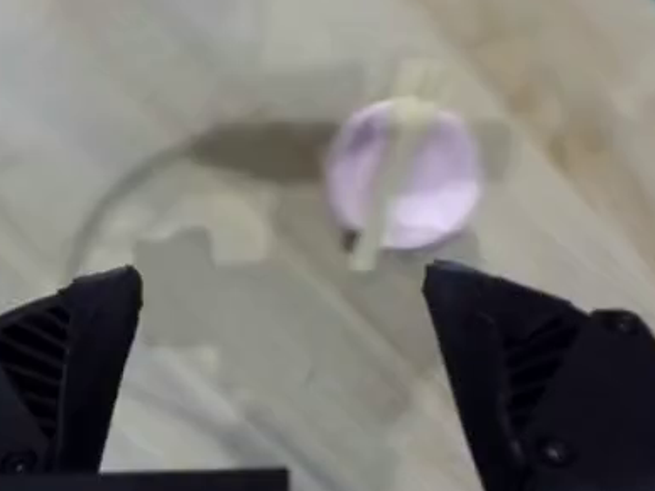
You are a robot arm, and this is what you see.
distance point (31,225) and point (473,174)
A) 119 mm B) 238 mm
B
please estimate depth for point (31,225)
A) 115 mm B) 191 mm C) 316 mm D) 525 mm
C
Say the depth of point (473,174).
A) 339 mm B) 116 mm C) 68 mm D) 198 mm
A
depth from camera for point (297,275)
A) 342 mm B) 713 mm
A
